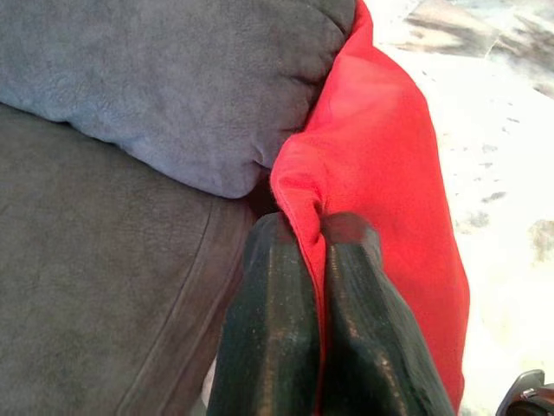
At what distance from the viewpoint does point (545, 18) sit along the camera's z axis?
1258mm

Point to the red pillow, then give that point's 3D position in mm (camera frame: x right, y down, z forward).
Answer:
(389, 182), at (42, -10, 131)

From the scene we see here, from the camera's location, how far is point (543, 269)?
0.713m

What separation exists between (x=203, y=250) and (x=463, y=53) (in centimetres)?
119.4

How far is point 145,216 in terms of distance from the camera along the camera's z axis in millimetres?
264

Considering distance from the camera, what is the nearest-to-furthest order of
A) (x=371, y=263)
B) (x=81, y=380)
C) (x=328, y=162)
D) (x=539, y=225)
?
(x=371, y=263) < (x=328, y=162) < (x=81, y=380) < (x=539, y=225)

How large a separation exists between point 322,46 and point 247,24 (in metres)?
0.058

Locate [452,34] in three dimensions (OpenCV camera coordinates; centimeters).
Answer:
(59.3, -59.5, 117.0)

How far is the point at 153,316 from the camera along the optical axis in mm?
248

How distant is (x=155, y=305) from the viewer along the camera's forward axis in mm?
250

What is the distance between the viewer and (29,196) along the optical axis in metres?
0.250

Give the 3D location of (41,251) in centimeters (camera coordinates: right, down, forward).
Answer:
(-15.7, 2.8, 23.1)

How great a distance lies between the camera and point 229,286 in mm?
293

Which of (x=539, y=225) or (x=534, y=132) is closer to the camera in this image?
(x=539, y=225)

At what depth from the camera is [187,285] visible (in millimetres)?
266

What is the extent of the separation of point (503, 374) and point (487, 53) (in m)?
0.996

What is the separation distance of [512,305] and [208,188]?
671 millimetres

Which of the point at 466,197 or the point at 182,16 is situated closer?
the point at 182,16
